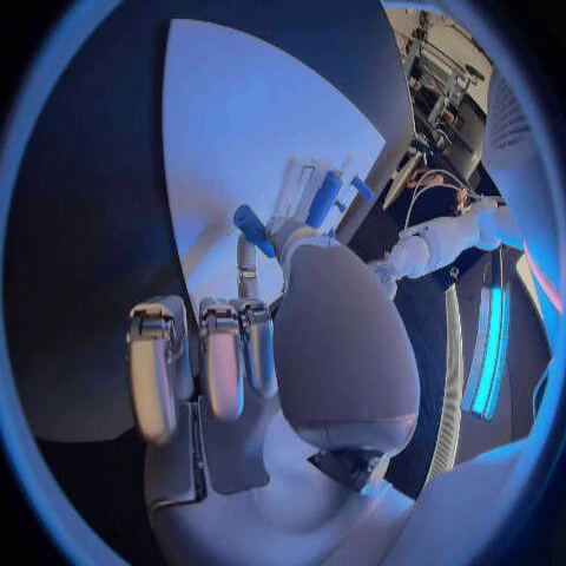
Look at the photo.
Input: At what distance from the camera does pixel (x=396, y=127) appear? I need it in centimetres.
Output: It's 25 centimetres away.
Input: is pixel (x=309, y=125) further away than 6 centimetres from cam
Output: Yes.
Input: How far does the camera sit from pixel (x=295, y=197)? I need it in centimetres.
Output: Close to 16 centimetres.
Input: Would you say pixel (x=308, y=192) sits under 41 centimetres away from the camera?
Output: Yes.
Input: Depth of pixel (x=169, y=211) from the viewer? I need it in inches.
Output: Approximately 3 inches.
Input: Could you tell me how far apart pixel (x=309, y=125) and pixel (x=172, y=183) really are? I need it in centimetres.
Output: Somewhere around 12 centimetres.
